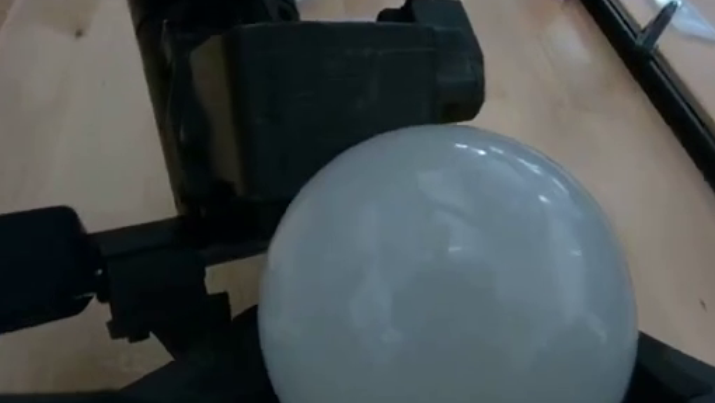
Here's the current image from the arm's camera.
Operator: How far is the spot at pixel x=478, y=13 from me, looking through this camera? Answer in a sentence.
Robot: The spot at pixel x=478, y=13 appears at a camera distance of 17.2 in.
Operator: i need the depth for the white lightbulb located at x=452, y=291
Answer in a sentence.
Robot: The range from the camera to the white lightbulb located at x=452, y=291 is 2.3 in.
Operator: please estimate depth for the spot at pixel x=623, y=298
Answer in a sentence.
Robot: The camera's distance to the spot at pixel x=623, y=298 comes out to 2.5 in.
Operator: Let me know the depth of the spot at pixel x=142, y=277. Answer in a sentence.
Robot: The distance between the lens and the spot at pixel x=142, y=277 is 4.6 in.
